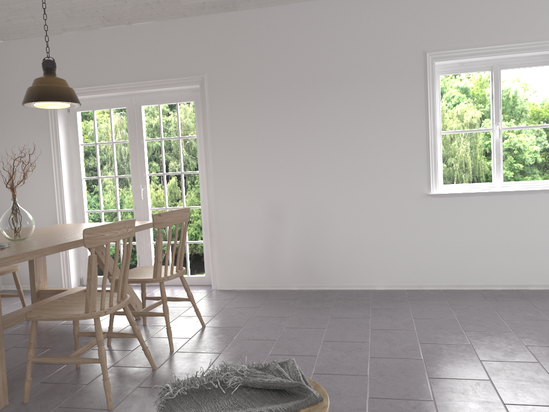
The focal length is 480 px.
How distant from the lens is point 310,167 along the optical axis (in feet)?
14.4

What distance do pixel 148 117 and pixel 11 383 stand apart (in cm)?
295

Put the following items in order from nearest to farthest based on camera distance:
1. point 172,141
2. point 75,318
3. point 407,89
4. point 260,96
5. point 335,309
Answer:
point 75,318 → point 335,309 → point 407,89 → point 260,96 → point 172,141

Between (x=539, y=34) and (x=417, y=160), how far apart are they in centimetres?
140

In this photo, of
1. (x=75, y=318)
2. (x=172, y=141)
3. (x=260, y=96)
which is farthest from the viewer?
(x=172, y=141)

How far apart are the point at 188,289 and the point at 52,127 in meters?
2.65

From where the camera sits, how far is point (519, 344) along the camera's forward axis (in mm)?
2866

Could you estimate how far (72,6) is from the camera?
4526mm

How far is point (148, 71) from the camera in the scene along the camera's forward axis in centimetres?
466

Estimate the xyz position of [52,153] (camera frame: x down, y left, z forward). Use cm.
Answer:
(-55, 231, 494)

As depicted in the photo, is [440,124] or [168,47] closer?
[440,124]

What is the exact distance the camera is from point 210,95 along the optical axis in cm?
455

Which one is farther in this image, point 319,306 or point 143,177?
point 143,177

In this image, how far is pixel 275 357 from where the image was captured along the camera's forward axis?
2868mm

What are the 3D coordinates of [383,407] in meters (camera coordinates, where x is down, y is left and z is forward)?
(0.93, -0.50, 2.20)

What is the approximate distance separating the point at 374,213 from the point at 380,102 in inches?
39.1

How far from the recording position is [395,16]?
4146 mm

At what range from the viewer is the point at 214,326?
352 centimetres

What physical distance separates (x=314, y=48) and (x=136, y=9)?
1.73m

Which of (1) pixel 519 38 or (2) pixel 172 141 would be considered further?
(2) pixel 172 141

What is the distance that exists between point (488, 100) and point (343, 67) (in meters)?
1.32

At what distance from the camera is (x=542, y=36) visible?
12.9ft

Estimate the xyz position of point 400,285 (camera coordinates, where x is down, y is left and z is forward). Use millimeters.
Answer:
(722, -1145, 4312)
